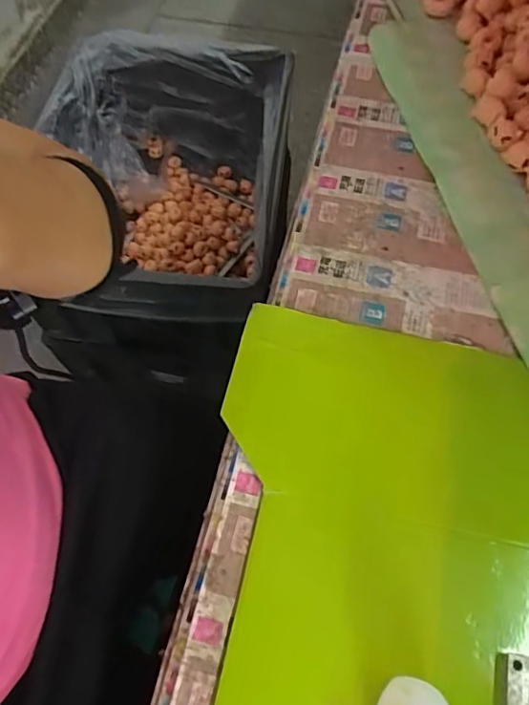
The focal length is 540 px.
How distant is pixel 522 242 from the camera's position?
18.28 inches

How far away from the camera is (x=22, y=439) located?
0.435 metres

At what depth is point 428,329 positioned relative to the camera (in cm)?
44.2

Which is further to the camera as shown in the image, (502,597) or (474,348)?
(474,348)

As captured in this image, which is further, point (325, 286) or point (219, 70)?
point (219, 70)

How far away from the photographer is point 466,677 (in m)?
0.331

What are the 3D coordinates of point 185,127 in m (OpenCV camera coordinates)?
(-0.172, -0.491, 1.185)

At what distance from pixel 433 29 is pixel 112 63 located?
660 mm

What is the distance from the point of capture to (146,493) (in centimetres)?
55.6

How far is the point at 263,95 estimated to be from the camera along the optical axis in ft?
3.517

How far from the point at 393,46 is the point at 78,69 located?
66.1 centimetres

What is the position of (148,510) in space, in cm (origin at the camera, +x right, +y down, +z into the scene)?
(-11.8, 16.1, 55.4)

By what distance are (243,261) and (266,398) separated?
0.667 m

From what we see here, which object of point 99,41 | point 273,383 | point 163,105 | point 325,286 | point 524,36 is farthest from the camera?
point 163,105

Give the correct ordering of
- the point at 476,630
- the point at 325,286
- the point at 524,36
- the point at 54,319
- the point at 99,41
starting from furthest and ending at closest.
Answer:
the point at 99,41
the point at 54,319
the point at 524,36
the point at 325,286
the point at 476,630

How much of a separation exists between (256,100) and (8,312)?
95.8 centimetres

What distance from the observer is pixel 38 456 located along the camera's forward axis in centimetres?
44.1

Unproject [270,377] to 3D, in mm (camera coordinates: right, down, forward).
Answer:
(5, 20, 420)

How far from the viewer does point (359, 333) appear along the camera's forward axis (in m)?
0.437

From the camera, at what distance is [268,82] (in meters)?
1.059

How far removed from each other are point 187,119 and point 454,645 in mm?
1117

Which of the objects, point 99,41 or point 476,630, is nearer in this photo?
point 476,630

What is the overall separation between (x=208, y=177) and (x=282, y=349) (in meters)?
0.855
